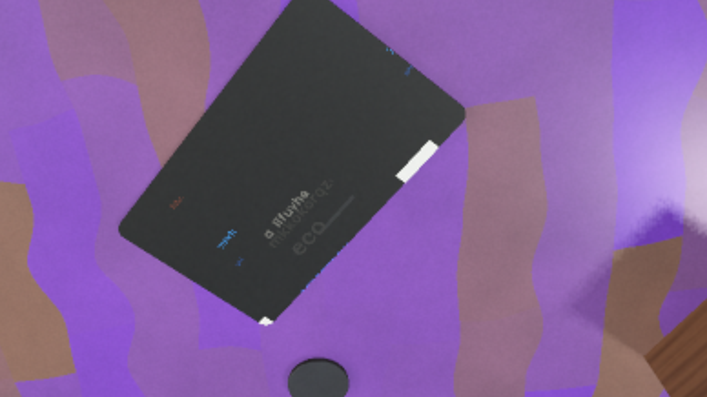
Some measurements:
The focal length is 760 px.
Give me the depth of the card at (290, 159).
20.0 cm
Camera distance of the surface at (640, 33)?
19.4 cm
What's the depth of the surface at (294, 275) in this frame?
21.7 cm
How far away from the viewer does the coin at (317, 383) sit?
23.4 cm
What's the range from the camera to the surface at (239, 31)?
18.4 cm
What's the camera's distance to the surface at (234, 17)?
18.2 cm
How much distance separates the camera from the surface at (390, 224)?
21.2 cm
Estimate the distance from the camera to the surface at (401, 204).
21.0 cm
